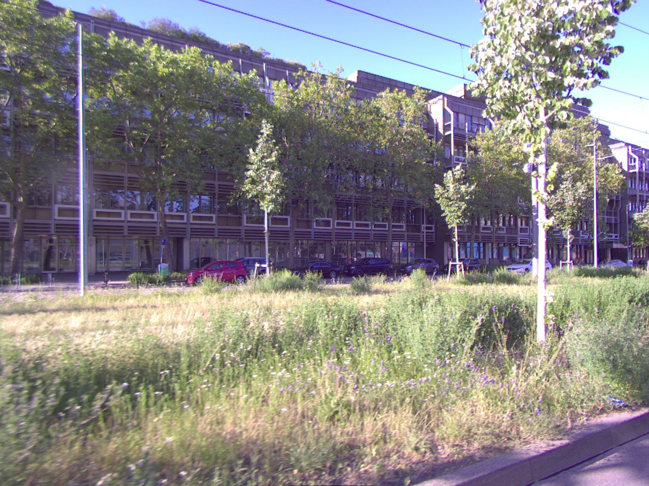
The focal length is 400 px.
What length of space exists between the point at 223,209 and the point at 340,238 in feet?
44.8

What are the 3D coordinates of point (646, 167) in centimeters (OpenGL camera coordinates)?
(5958, 1350, -7199)

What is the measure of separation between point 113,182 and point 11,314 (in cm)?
2855

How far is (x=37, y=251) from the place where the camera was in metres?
34.8

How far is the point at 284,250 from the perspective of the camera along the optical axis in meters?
42.1

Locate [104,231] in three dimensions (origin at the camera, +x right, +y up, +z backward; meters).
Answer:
(-18.02, 0.89, -33.43)

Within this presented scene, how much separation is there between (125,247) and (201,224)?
10029 mm

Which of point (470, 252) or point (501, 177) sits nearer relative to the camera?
point (501, 177)

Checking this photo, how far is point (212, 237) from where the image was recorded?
1523 inches

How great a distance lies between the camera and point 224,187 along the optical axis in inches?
1501

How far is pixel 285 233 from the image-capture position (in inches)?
1608

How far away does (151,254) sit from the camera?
38878 mm

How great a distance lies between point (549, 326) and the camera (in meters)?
6.33

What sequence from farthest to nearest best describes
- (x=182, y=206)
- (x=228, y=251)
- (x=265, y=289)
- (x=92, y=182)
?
(x=228, y=251) > (x=182, y=206) > (x=92, y=182) > (x=265, y=289)

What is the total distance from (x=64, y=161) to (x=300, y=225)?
2160cm

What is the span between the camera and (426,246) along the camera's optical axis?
51.3 metres

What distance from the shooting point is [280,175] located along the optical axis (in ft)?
48.4

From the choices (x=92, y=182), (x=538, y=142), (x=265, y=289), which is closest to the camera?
(x=538, y=142)

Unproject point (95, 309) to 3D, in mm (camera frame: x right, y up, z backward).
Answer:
(-5190, -1448, -9207)

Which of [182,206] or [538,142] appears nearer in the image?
[538,142]

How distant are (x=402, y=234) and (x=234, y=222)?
20.3 meters

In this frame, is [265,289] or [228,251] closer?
[265,289]

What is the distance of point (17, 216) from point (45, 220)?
4.52 meters
